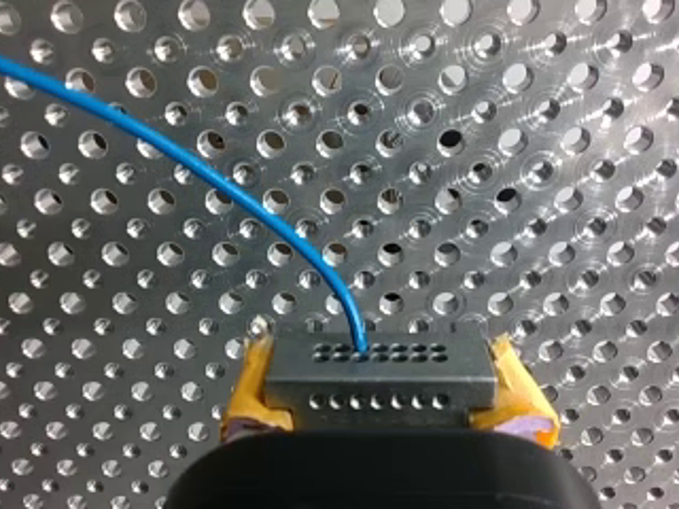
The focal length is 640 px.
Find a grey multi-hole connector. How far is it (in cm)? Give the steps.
Pixel: (412, 384)
Opposite edges: (266, 379), (495, 382)
Apparent span = sqrt((495 - 266)**2 + (382 - 379)**2) = 229 px
True span ~ 4.1 cm
Depth = focal length * true span / apparent span = 640 * 4.1 / 229 = 11.5 cm
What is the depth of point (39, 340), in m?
0.252
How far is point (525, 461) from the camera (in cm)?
7.9
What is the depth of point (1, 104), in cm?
21.2
